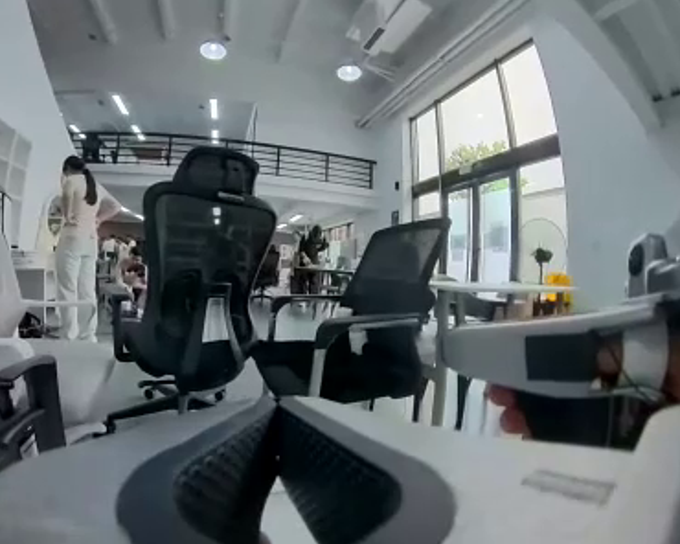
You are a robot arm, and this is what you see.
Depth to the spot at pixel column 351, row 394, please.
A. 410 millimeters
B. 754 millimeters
B
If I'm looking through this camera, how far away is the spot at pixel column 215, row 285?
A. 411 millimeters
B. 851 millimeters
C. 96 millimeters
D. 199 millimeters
B
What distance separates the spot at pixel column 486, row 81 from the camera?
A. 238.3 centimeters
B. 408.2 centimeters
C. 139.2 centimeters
B
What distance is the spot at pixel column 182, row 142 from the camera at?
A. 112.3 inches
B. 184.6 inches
B
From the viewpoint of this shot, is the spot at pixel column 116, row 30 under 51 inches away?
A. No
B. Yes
A
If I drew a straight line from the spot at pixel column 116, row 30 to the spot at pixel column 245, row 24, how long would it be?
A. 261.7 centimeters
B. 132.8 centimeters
A
